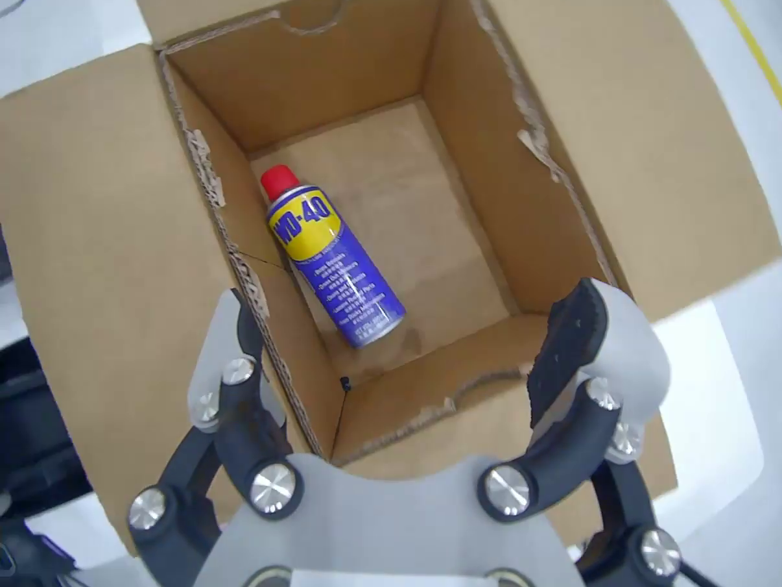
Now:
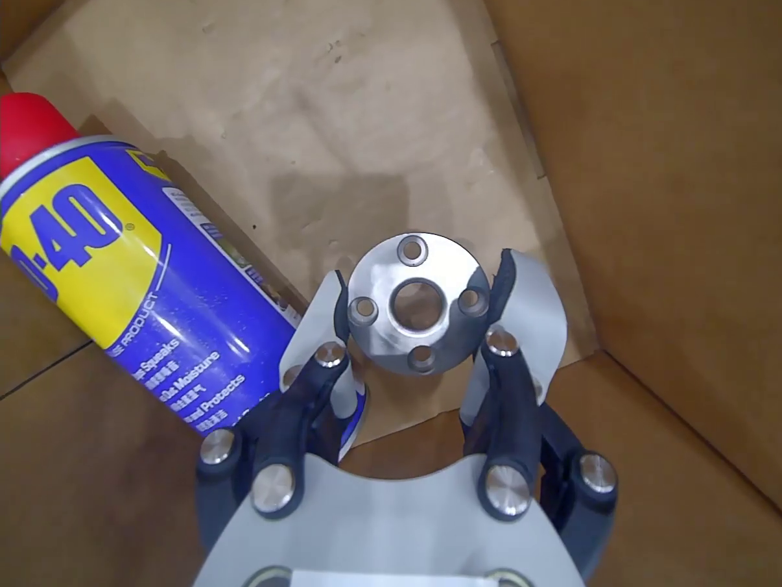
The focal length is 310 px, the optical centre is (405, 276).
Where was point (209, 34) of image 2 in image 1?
[351, 161]
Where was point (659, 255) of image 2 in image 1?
[517, 235]
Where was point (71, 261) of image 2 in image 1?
[312, 219]
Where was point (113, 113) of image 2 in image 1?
[301, 183]
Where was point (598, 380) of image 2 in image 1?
[517, 319]
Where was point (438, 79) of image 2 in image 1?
[437, 186]
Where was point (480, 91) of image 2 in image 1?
[454, 191]
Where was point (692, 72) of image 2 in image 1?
[506, 176]
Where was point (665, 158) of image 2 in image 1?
[508, 200]
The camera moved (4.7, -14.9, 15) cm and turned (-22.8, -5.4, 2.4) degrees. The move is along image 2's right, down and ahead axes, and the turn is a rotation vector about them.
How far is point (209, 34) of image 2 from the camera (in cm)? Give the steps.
In image 1: (351, 161)
Lens distortion: too large to triangulate
Depth ≈ 12.9 cm
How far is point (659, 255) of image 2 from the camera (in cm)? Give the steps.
In image 1: (517, 235)
Lens distortion: too large to triangulate
Depth ≈ 9.9 cm
